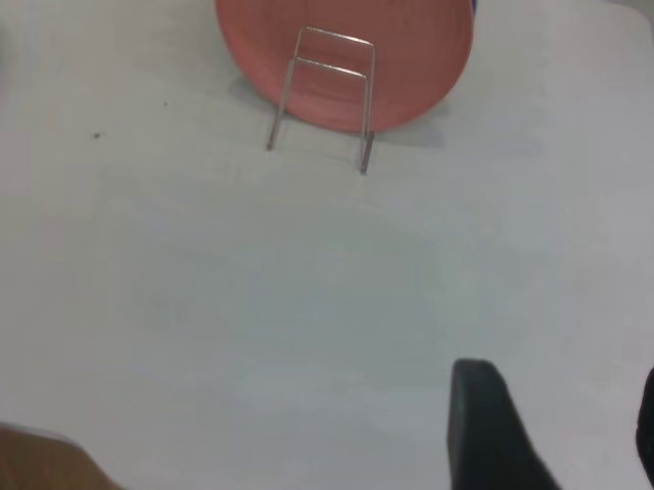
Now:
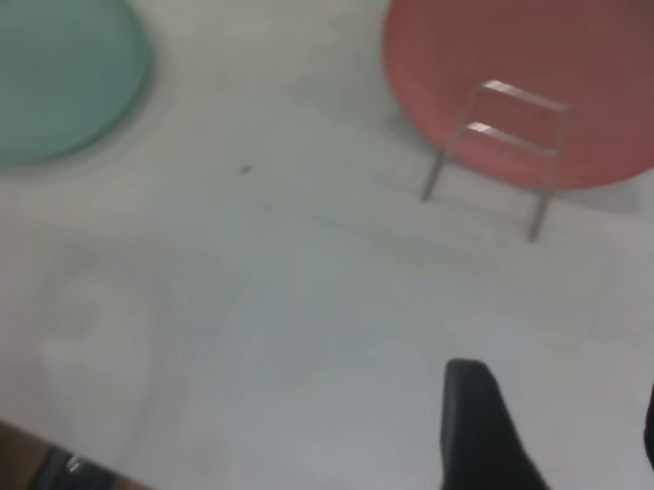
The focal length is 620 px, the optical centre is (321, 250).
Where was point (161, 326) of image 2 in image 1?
[24, 280]
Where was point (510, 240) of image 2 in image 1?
[345, 175]
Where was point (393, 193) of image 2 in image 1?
[241, 146]
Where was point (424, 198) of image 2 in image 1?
[268, 149]
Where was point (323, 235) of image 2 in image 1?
[179, 185]
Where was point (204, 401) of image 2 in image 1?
[77, 341]
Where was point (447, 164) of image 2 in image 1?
[285, 119]
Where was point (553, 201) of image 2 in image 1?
[376, 142]
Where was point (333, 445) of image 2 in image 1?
[210, 359]
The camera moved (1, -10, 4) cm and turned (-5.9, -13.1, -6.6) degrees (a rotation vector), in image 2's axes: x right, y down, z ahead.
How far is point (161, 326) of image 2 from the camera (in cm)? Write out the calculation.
Same point in image 1: (24, 280)
Lens distortion: small
Without the rotation = (24, 280) rotated by (5.9, 13.1, 6.6) degrees = (185, 192)
Parallax in y = 192 - 326 = -134 px
Pixels from centre = 192 - 250 = -58 px
Depth = (focal length × move down - pixels from centre × move ahead) / parallax = (620 × (-10) - (-58) × 4) / (-134) = (-6200 - (-232)) / (-134) = -5968 / (-134) = 44.5 cm
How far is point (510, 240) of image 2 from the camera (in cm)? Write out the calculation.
Same point in image 1: (345, 175)
Lens distortion: small
Without the rotation = (345, 175) rotated by (5.9, 13.1, 6.6) degrees = (505, 117)
Parallax in y = 117 - 240 = -123 px
Pixels from centre = 117 - 250 = -133 px
Depth = (focal length × move down - pixels from centre × move ahead) / parallax = (620 × (-10) - (-133) × 4) / (-123) = (-6200 - (-532)) / (-123) = -5668 / (-123) = 46.1 cm
